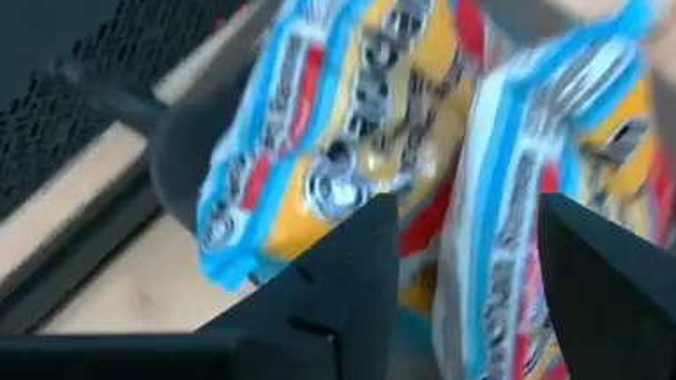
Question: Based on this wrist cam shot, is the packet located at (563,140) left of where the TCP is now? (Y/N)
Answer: N

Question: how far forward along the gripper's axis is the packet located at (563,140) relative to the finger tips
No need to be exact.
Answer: 5 centimeters

